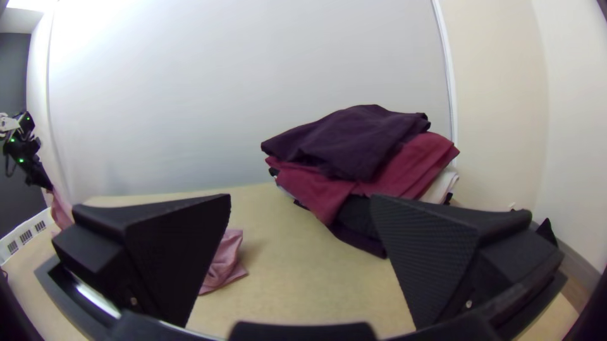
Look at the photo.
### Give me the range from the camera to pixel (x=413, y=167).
0.248 m

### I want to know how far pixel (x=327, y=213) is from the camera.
0.293 m

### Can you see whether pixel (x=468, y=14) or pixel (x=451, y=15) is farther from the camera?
pixel (x=451, y=15)

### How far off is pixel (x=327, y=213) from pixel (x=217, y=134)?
0.448 m

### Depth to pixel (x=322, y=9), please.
0.548 m

